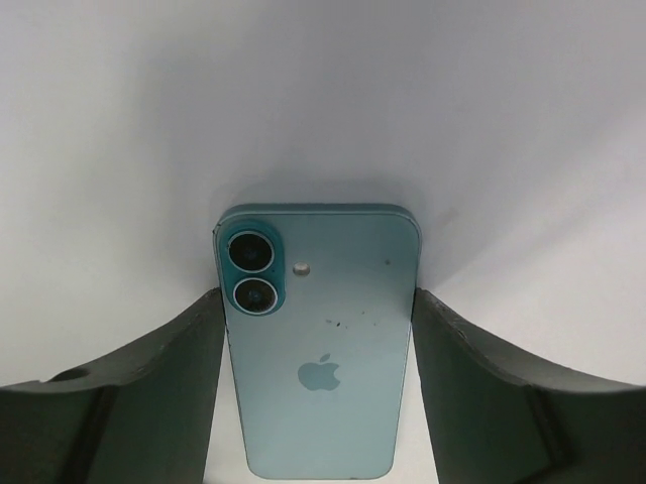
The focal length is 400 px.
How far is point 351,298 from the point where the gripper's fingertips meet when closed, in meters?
0.014

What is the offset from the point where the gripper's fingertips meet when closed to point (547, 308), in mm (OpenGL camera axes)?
(89, -7, -5)

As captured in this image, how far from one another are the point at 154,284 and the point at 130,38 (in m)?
0.082

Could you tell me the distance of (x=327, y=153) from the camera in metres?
0.124

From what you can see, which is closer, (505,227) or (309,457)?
(505,227)

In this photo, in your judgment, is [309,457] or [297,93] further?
[309,457]

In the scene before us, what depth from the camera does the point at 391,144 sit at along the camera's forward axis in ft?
0.404

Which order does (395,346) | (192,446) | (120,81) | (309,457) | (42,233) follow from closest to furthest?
(192,446)
(395,346)
(120,81)
(42,233)
(309,457)

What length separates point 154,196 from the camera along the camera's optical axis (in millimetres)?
130

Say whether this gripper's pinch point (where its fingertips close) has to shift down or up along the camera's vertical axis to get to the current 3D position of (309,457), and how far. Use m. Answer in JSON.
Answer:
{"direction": "down", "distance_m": 0.082}

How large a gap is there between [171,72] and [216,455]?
0.330ft

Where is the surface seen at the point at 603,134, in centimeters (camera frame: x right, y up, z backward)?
(8.7, 3.5, -12.2)

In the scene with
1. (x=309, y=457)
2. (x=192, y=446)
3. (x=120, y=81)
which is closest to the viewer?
(x=192, y=446)

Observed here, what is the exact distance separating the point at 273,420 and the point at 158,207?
0.103m

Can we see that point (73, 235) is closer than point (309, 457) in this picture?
Yes

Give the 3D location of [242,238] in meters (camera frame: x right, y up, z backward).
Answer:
(-0.027, 0.002, -0.125)

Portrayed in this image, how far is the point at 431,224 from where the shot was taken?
13.6 cm

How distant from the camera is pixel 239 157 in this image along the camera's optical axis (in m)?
0.125

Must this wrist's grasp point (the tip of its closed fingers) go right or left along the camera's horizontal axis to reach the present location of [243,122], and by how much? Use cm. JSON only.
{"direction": "left", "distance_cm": 2.3}

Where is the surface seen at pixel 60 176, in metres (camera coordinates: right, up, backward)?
(-0.086, 0.022, -0.126)

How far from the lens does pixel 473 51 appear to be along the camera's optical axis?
11.0cm

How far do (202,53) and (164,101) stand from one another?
0.018 metres

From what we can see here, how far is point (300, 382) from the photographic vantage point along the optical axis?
0.160 metres

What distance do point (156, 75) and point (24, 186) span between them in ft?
0.197

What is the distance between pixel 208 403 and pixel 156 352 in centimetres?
1.7

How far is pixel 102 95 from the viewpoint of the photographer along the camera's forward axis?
115mm

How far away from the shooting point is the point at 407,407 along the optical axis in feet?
0.260
